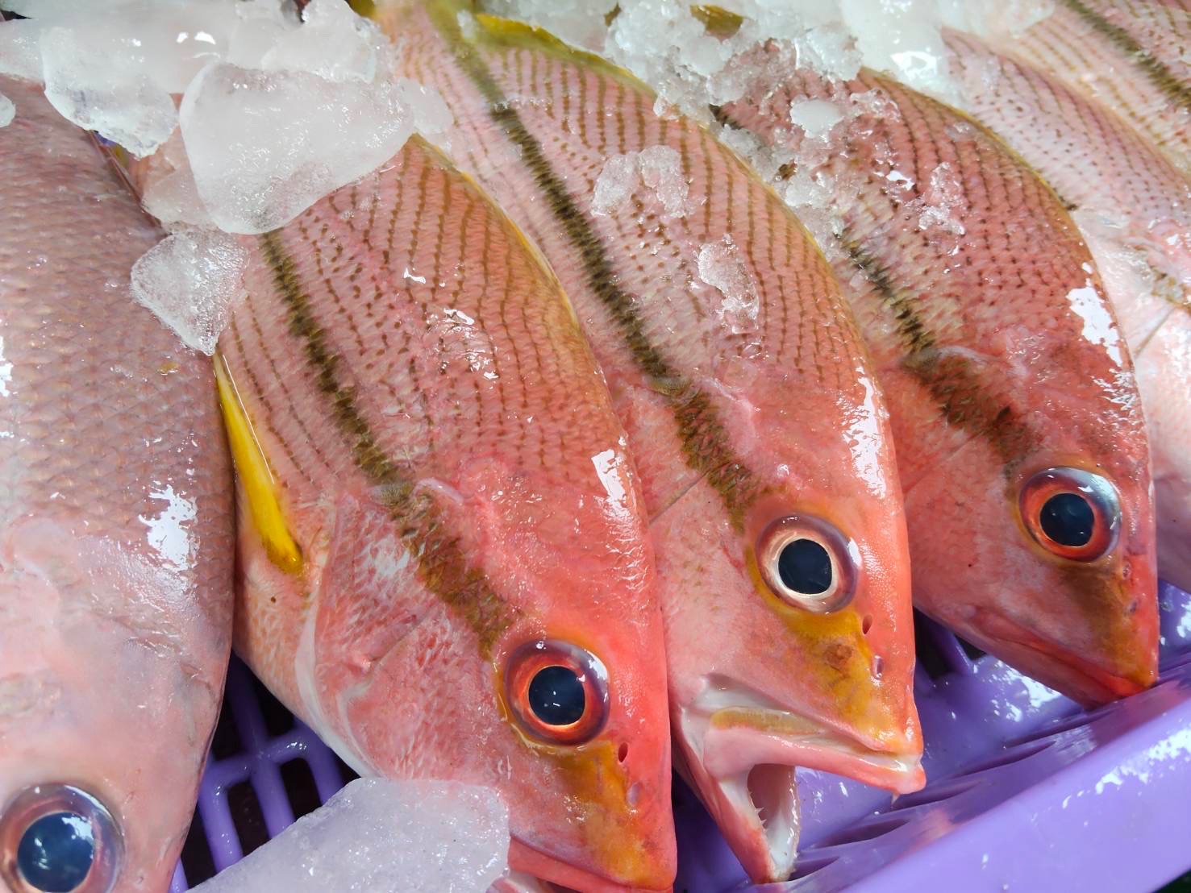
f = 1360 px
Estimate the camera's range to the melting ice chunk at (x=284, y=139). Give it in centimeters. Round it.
33 cm

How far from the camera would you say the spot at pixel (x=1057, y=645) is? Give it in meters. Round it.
0.33 m

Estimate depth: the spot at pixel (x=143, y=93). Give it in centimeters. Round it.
34 cm

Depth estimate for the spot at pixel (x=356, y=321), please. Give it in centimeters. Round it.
31 cm

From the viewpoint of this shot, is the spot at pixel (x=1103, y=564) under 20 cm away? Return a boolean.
False

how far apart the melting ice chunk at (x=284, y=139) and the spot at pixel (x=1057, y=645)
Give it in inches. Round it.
9 in

